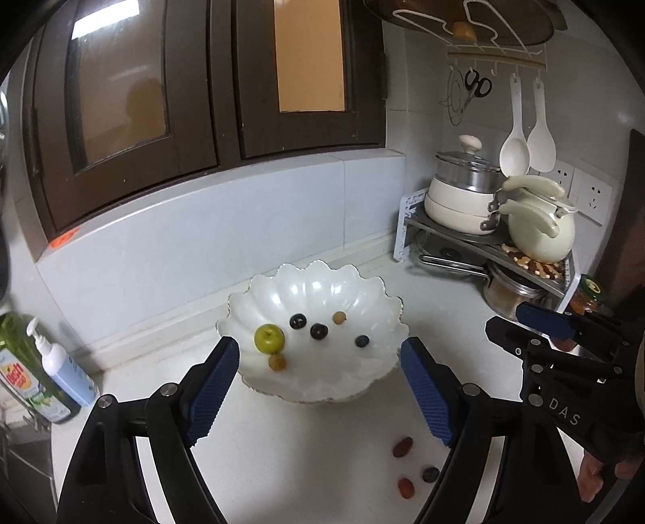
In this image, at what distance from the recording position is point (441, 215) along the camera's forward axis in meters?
0.442

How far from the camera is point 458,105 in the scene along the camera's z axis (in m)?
0.390

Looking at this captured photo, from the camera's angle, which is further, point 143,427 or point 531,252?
point 531,252

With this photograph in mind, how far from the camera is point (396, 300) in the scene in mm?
381

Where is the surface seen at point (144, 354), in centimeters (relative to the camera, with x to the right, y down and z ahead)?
(-33.6, 15.4, 36.9)

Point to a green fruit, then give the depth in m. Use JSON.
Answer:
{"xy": [269, 338], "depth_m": 0.353}

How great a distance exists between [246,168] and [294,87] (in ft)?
0.639

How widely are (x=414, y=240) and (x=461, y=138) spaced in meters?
0.272

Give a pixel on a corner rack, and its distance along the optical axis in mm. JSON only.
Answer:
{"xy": [484, 242], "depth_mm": 399}

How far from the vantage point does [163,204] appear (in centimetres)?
30.2

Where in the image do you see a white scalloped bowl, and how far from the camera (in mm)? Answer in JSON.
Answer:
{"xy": [323, 282], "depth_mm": 468}

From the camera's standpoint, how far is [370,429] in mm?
276

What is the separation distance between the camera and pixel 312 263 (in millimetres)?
475

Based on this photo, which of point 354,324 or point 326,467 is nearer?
point 326,467

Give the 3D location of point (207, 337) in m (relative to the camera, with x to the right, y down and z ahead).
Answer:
(-0.209, 0.118, 0.416)

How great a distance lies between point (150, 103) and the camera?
26.4cm

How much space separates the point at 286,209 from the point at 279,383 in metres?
0.288

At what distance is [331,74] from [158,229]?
1.502ft

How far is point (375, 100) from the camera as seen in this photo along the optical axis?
0.470 metres

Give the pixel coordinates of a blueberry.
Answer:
[430,474]
